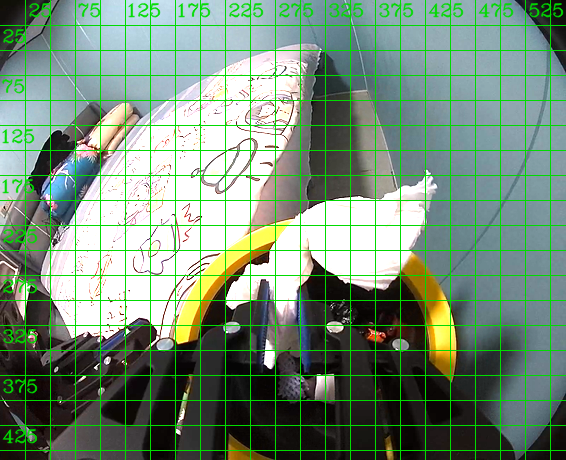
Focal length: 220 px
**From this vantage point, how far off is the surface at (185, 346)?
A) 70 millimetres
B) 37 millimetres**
A

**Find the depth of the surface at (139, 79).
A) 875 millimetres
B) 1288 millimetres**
B

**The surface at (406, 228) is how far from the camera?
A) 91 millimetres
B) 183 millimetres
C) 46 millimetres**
A

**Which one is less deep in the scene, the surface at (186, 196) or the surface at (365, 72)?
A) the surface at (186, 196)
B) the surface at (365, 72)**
A

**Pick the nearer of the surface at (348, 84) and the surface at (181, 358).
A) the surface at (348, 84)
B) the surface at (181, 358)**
B

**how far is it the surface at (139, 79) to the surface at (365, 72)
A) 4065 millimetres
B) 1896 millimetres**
B

